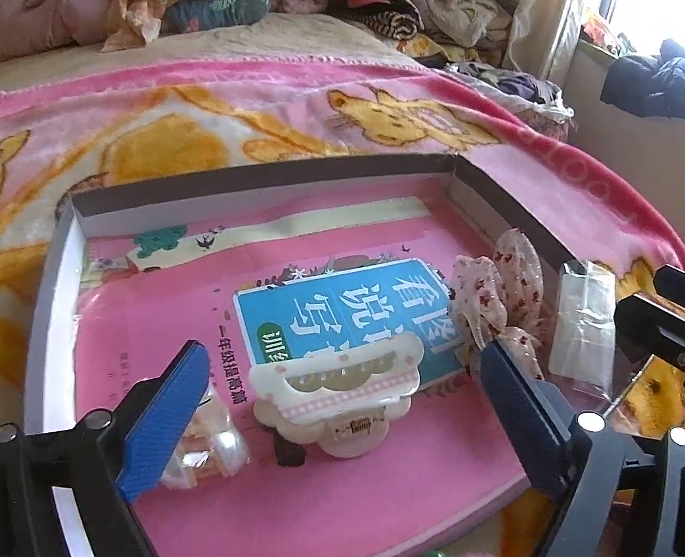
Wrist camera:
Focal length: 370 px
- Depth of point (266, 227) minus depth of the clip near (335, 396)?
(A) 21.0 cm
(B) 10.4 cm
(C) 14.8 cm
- B
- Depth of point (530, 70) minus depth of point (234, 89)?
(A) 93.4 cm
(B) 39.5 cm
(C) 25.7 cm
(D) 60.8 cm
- A
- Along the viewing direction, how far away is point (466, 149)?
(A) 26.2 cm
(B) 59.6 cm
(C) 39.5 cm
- C
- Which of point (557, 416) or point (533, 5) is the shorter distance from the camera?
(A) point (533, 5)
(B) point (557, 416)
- B
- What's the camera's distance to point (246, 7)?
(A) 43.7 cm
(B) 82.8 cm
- B
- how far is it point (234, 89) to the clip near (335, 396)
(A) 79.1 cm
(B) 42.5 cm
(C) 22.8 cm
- B
